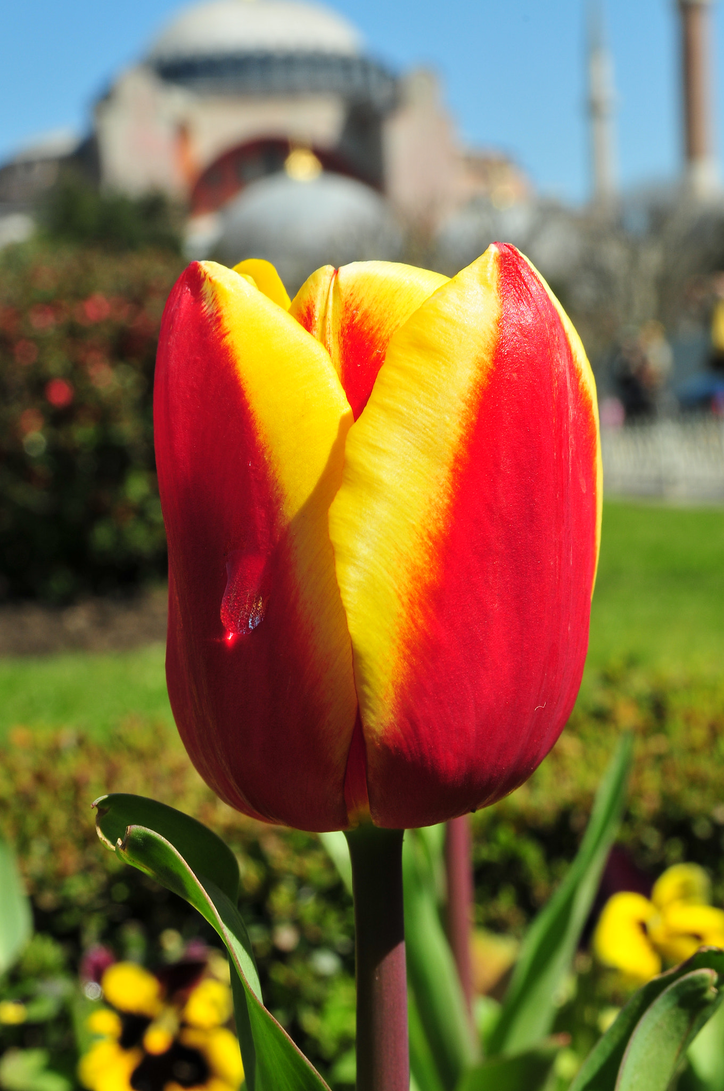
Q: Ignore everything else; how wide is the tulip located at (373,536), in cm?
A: 5.3
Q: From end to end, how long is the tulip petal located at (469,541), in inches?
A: 2.8
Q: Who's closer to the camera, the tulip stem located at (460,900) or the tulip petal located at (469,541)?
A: tulip petal
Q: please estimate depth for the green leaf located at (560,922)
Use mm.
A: 292
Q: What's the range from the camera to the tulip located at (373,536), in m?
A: 0.187
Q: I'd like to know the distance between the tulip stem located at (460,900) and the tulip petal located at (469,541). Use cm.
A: 13.8
